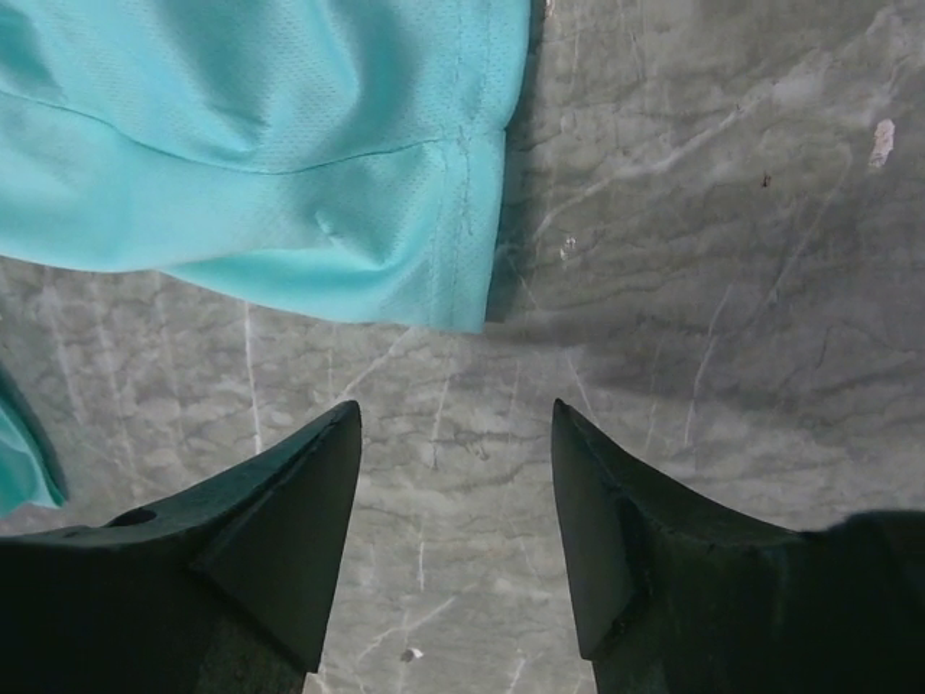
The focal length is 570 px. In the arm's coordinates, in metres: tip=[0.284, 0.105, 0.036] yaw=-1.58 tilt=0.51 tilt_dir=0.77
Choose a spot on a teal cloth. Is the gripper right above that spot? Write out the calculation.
Teal cloth: pixel (291, 155)
Where the gripper would land: (488, 365)
Offset right in the picture ≈ -0.041 m
Offset up in the picture ≈ 0.063 m
Picture right, in the arm's axes = (cos(yaw), sin(yaw)) = (cos(-1.58), sin(-1.58)) = (-0.009, -1.000)
Picture up, in the arm's axes = (-sin(yaw), cos(yaw)) = (1.000, -0.009)
Move = offset right × picture right + offset up × picture up = -0.041 × (-0.009, -1.000) + 0.063 × (1.000, -0.009) = (0.063, 0.040) m
New position = tip + move = (0.284, 0.105) + (0.063, 0.040) = (0.347, 0.145) m
Length of the move = √(0.063² + 0.040²) = 0.075 m
Lined up (within 0.02 m)? 0.075 ≥ 0.02, so no
